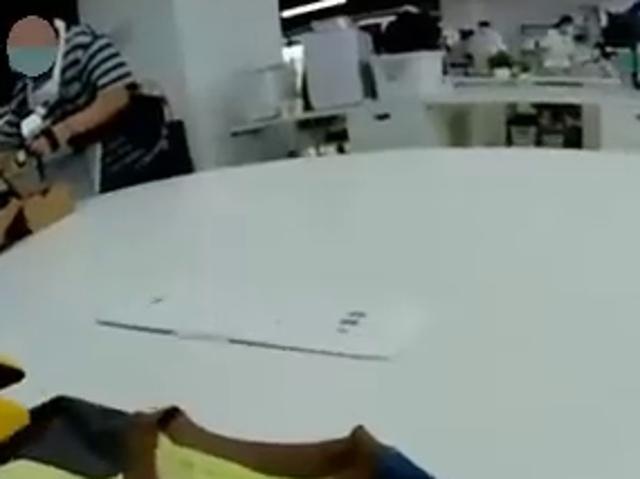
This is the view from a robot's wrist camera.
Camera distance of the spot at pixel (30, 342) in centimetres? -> Around 41.2 cm.
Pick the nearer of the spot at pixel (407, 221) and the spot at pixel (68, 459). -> The spot at pixel (68, 459).
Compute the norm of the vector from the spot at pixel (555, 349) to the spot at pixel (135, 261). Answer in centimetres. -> Around 47.8 cm.
